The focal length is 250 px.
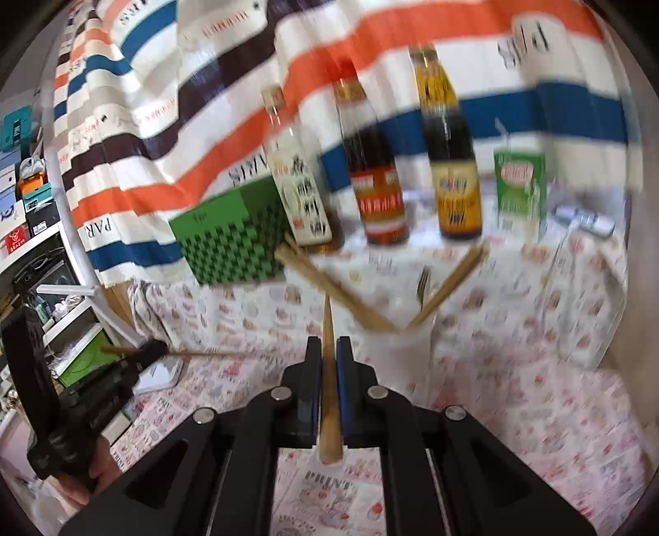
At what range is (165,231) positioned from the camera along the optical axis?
43.1 cm

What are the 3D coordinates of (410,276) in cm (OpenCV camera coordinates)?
(10.4, -0.3, 30.4)

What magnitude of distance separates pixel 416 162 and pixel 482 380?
0.951 feet

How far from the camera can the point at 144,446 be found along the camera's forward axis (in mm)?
265

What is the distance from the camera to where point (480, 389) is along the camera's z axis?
24.7 centimetres

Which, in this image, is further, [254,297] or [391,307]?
[254,297]

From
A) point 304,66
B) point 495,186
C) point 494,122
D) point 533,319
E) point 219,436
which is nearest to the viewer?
point 219,436

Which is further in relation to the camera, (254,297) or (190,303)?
(190,303)

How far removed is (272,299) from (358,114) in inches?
11.84

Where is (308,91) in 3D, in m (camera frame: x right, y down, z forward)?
(-0.026, -0.247, 0.267)

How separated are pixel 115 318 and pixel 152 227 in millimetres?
199

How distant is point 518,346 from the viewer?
0.273 metres

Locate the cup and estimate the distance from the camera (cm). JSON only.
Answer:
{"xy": [396, 351], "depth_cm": 25.9}

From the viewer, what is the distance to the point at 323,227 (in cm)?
34.1

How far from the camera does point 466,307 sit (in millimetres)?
302

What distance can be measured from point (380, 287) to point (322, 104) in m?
0.257

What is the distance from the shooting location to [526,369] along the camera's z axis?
23.7 cm

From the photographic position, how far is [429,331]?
25.5 cm
